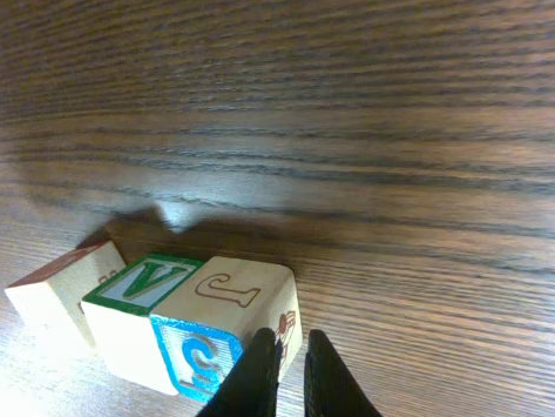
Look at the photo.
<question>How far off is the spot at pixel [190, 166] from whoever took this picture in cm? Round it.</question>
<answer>Approximately 12 cm</answer>
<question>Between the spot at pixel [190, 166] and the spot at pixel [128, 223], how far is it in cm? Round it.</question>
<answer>Approximately 4 cm</answer>
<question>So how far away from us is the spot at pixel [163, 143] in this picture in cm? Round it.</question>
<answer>Approximately 12 cm</answer>
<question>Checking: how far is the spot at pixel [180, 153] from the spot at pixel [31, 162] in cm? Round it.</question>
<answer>Approximately 8 cm</answer>
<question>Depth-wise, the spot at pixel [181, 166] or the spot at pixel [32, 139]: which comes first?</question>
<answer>The spot at pixel [181, 166]</answer>
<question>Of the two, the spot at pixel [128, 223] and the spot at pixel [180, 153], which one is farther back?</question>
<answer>The spot at pixel [128, 223]</answer>
